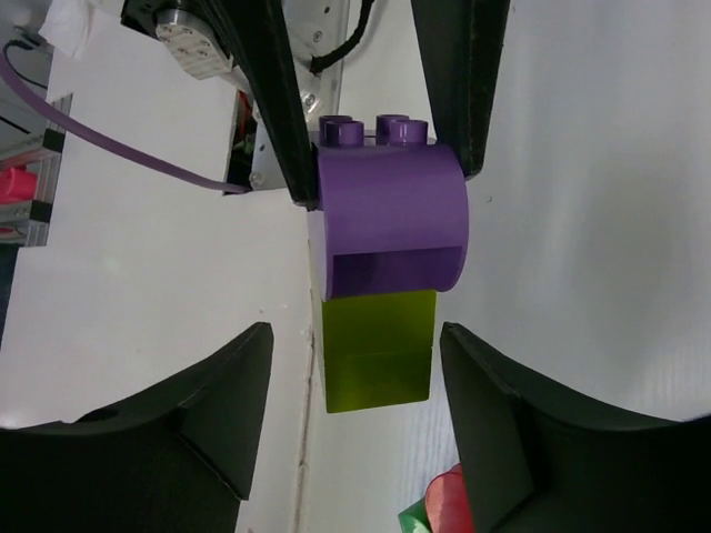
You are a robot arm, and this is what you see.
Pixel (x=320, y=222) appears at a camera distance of 0.100 meters.
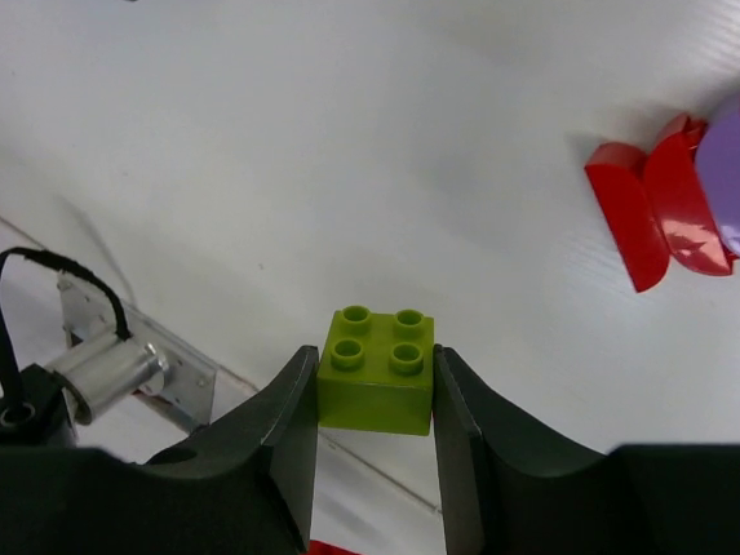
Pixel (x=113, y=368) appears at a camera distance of 0.461 meters.
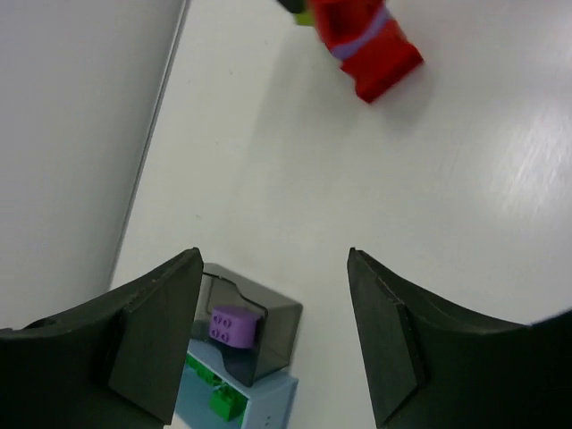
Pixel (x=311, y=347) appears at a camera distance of 0.358 meters.
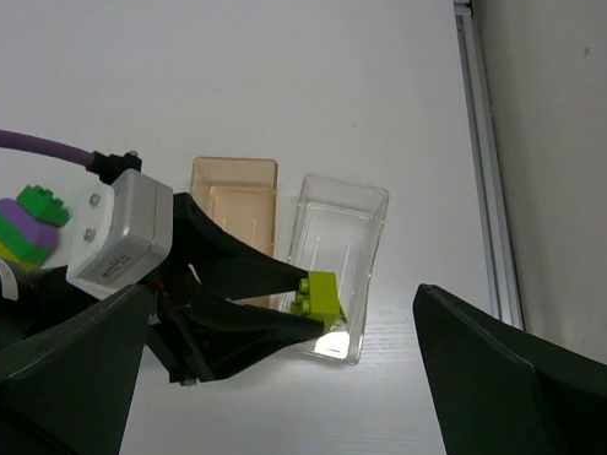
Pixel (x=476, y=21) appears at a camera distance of 0.586 meters.
